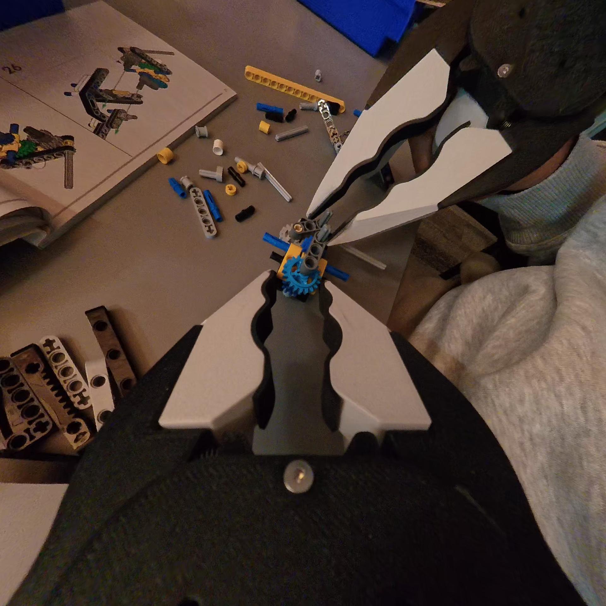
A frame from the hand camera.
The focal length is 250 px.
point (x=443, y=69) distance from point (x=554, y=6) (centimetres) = 4.5
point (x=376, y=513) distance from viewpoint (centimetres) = 4.5
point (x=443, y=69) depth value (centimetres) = 12.7
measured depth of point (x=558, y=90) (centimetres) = 11.5
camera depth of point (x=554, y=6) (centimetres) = 11.2
